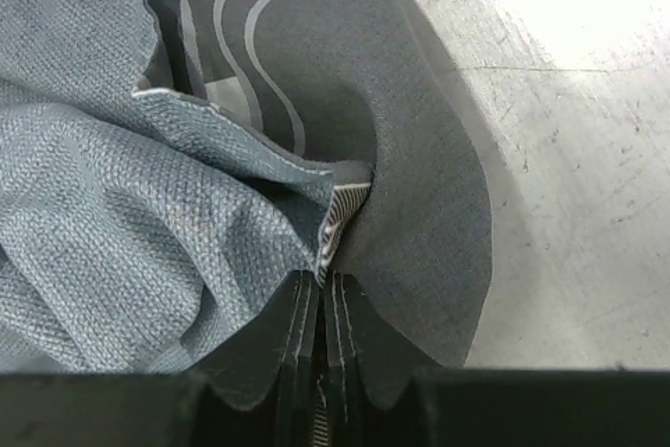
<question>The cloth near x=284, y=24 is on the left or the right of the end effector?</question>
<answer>left</answer>
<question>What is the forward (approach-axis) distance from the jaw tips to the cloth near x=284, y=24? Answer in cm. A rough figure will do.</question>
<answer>~11 cm</answer>
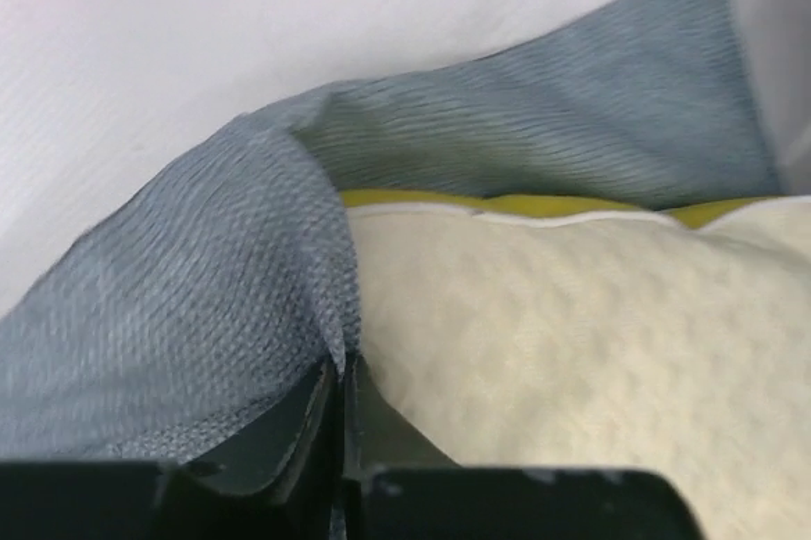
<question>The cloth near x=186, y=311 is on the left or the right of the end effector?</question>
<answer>left</answer>
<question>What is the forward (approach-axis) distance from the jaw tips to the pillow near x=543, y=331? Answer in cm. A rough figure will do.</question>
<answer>~2 cm</answer>
